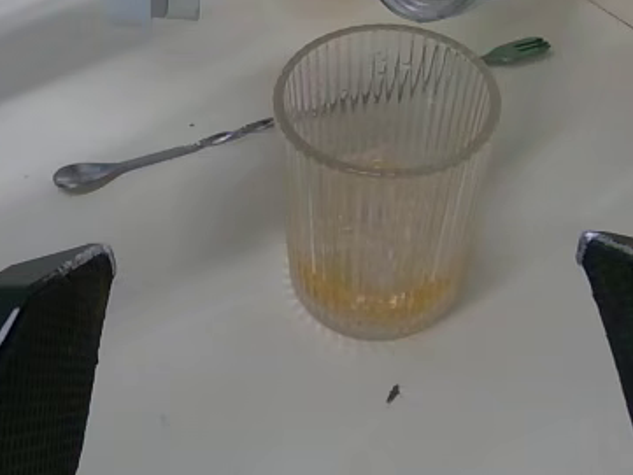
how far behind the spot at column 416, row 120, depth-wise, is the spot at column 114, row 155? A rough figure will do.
About 8 centimetres.
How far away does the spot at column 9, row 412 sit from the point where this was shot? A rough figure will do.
About 7 centimetres.
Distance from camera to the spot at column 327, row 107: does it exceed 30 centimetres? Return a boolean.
False
